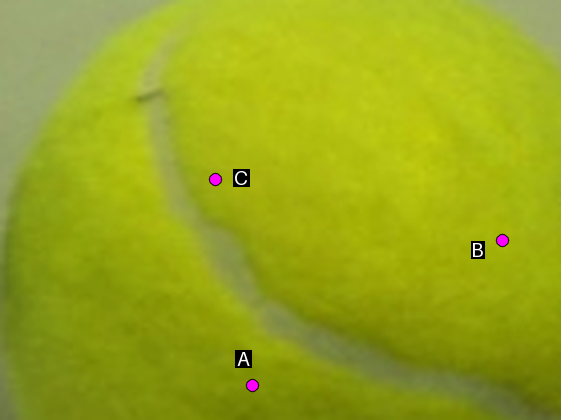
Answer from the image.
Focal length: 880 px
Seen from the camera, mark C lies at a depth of 0.066 m.
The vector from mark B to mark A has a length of 0.021 m.
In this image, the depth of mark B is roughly 0.065 m.
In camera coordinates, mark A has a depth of 0.063 m.
